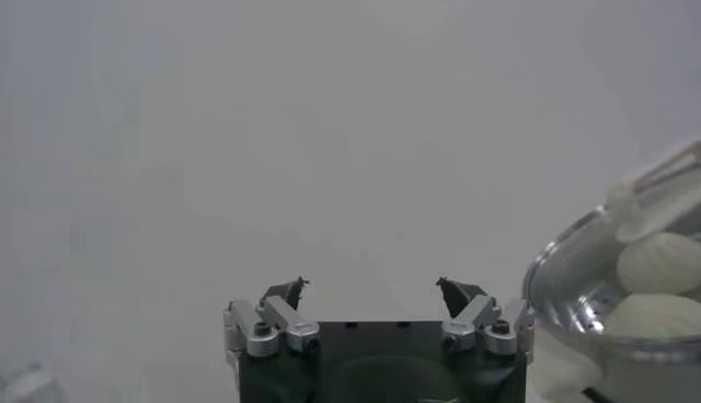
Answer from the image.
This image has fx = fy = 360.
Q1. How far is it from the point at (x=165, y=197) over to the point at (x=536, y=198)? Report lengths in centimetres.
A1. 60 centimetres

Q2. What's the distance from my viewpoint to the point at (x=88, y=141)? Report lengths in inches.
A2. 24 inches

